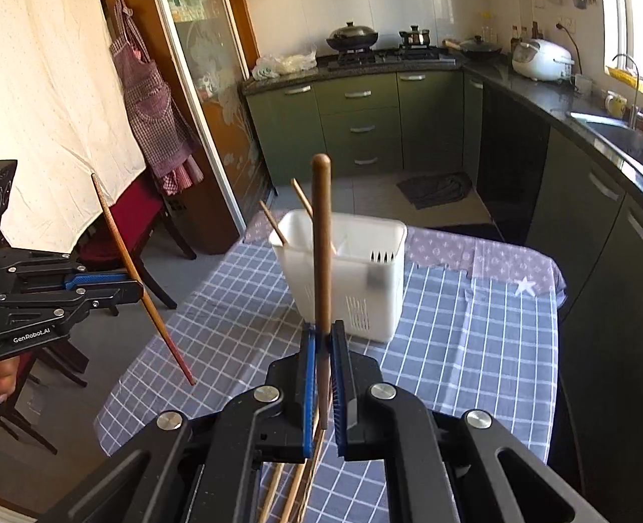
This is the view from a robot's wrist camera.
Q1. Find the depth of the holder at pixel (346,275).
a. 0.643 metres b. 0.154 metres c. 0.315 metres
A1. c

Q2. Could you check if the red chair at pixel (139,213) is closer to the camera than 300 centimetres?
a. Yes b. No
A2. a

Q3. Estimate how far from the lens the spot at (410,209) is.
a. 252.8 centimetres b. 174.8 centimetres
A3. b

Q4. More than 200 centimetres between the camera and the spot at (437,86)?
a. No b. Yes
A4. a

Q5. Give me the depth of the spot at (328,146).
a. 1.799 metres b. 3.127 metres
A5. a

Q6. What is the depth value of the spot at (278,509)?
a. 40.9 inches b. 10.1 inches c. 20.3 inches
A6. b

